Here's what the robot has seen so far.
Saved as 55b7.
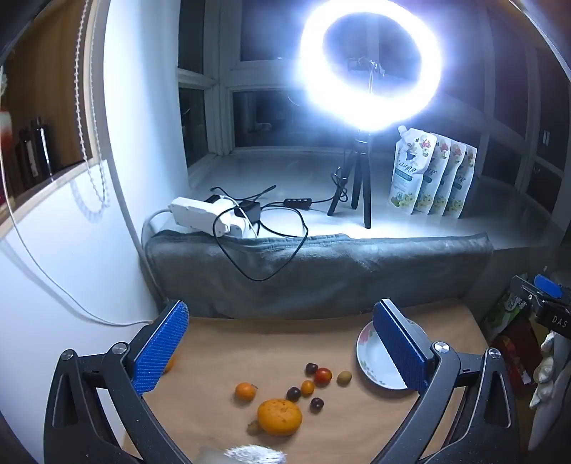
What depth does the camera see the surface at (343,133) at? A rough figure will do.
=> about 97cm
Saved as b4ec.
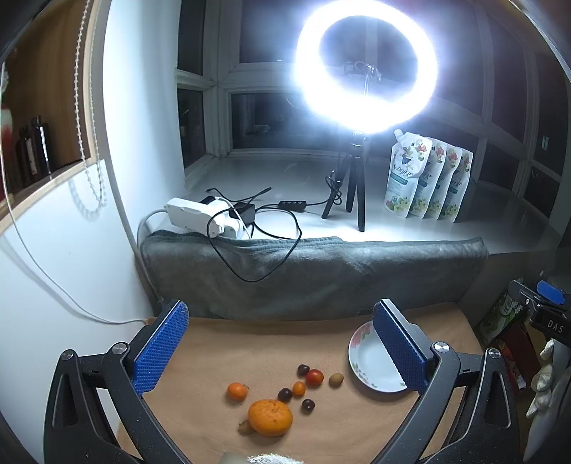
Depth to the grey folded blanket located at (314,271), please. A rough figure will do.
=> about 39cm
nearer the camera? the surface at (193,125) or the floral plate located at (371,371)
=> the floral plate located at (371,371)
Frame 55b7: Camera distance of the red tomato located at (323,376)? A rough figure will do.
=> about 34cm
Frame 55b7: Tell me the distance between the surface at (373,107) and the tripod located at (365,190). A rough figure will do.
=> about 17cm
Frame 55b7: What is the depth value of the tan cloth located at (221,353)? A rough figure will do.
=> about 40cm
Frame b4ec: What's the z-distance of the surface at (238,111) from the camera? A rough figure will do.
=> about 92cm
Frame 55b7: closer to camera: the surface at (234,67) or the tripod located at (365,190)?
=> the tripod located at (365,190)
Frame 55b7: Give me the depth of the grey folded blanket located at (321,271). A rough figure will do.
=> about 39cm
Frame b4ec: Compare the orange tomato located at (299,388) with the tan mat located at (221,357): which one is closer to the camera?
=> the orange tomato
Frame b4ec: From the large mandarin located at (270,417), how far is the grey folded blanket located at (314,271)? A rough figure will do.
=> about 26cm
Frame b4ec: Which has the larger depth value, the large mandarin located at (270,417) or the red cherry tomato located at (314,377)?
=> the red cherry tomato
